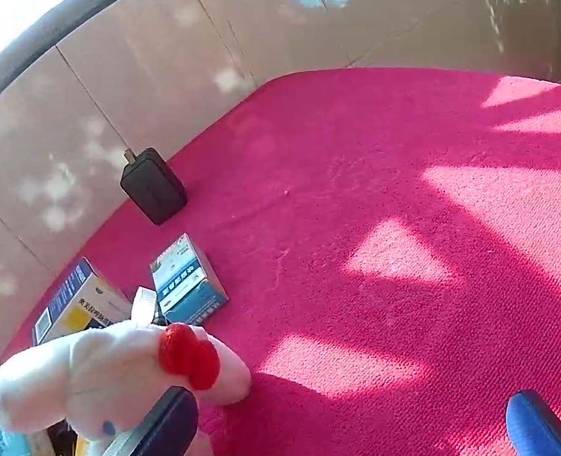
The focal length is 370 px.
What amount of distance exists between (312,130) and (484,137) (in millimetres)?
167

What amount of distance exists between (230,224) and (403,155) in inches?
5.59

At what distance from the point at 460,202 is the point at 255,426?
16.1cm

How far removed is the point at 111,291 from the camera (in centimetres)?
27.1

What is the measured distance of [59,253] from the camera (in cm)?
46.9

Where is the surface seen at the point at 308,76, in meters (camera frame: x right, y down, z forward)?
(0.030, -0.211, 0.487)

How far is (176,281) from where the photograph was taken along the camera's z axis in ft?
0.77

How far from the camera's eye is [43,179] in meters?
0.43

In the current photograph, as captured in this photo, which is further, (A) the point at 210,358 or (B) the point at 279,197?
(B) the point at 279,197

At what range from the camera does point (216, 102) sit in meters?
0.54

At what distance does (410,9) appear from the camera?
26.05 inches

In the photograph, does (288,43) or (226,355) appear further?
(288,43)

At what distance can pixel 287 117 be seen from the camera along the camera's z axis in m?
0.41

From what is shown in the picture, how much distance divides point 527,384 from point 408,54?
74.7 cm

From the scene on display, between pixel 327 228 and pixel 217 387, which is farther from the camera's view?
pixel 327 228

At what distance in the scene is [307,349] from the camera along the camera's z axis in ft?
0.58

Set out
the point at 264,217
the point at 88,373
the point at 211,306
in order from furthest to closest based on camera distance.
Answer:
the point at 264,217
the point at 211,306
the point at 88,373

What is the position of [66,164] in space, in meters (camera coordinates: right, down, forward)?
(-0.294, -0.097, 0.446)

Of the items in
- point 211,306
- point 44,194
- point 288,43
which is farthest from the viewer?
point 288,43

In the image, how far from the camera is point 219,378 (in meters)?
0.15

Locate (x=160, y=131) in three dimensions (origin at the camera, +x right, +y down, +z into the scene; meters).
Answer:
(-0.174, -0.141, 0.507)

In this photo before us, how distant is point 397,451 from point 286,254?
0.463ft

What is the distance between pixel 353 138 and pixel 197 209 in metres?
0.16
